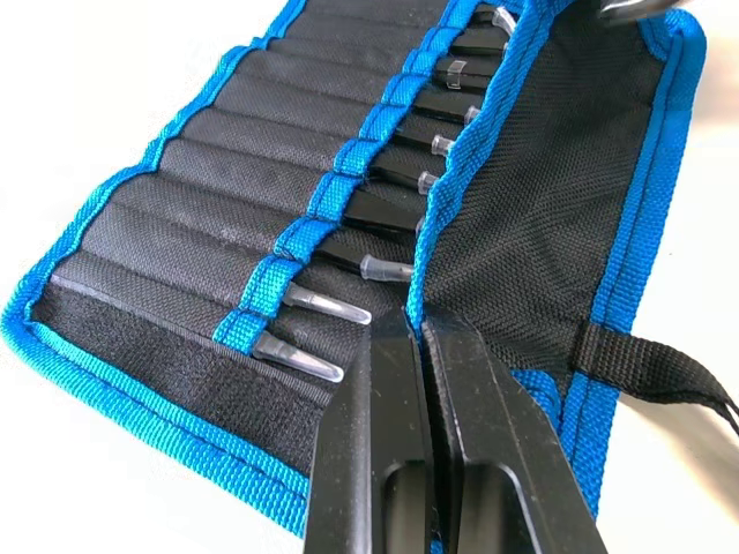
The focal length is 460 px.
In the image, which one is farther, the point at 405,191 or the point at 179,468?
the point at 405,191

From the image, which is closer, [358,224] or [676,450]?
[676,450]

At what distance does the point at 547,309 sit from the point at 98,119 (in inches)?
7.12

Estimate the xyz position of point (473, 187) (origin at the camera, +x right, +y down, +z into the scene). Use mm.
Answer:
(27, -22, 117)

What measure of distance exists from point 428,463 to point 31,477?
0.101m

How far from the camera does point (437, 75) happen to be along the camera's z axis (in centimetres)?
15.5

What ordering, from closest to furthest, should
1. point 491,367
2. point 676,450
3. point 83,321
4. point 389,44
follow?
point 491,367
point 676,450
point 83,321
point 389,44

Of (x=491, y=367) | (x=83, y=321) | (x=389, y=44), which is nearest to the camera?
(x=491, y=367)

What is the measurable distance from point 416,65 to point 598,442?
132mm

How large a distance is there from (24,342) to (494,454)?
0.427 ft

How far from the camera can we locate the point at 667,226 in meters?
0.124

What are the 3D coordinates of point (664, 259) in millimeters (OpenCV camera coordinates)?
(78, -4, 119)

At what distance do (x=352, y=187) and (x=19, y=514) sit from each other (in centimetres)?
11.3

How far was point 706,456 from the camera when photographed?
9.4cm

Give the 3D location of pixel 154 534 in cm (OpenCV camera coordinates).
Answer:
(-4.6, 5.6, 9.6)

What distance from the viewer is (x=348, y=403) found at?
0.215 ft

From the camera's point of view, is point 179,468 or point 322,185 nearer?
point 179,468

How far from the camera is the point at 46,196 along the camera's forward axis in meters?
0.156

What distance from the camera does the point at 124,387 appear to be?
11.0 centimetres

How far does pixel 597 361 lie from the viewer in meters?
0.102

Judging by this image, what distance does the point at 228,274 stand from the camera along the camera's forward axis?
0.120m

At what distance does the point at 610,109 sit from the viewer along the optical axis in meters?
0.138

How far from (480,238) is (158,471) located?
0.307ft
